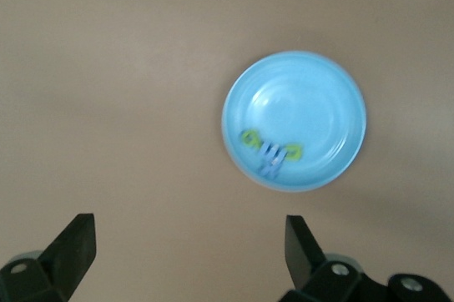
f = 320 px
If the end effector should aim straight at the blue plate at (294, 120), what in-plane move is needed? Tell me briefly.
Jog 0.136 m right and 0.020 m up.
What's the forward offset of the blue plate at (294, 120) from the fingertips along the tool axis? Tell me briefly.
0.327 m from the fingertips.
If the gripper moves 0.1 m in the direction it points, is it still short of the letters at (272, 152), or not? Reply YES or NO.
YES
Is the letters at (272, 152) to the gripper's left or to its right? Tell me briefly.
Right, that's it.
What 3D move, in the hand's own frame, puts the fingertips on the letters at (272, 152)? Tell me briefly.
Shift 0.104 m right, 0.029 m down and 0.328 m forward.
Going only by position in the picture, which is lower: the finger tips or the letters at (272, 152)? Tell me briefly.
In the picture, the finger tips appear lower than the letters at (272, 152).
